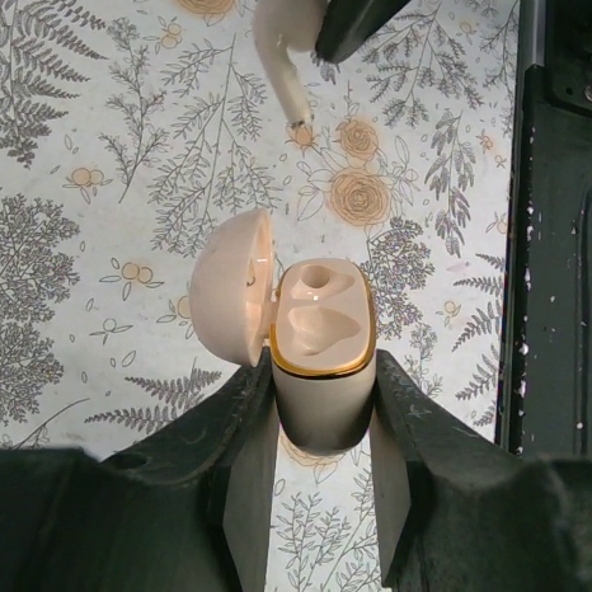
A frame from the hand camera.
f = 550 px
To grasp the lid at (x=233, y=267), the gripper must open about 1.8 centimetres.
The whitish earbud at (x=290, y=10) and the lid at (x=233, y=267) are 5.9 centimetres apart.
